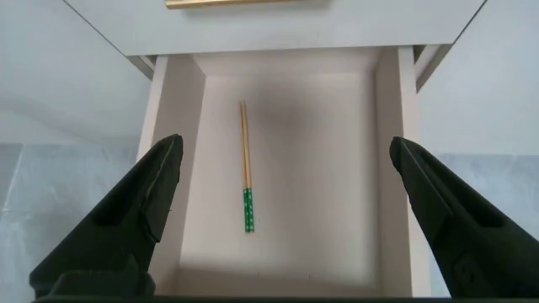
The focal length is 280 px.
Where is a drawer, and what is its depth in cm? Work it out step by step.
Location: (146, 29)
Edge pixels: (94, 27), (463, 27)
Size in the image = 463 − 94 = 369 px
Real size ≈ 37.2 cm
Distance from the camera = focal length × real size / size in the image = 280 × 37.2 / 369 = 28.2 cm
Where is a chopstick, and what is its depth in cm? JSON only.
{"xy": [248, 189], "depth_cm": 47.7}
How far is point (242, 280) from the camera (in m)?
0.439
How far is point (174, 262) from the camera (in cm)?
44.8
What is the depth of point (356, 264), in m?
0.413
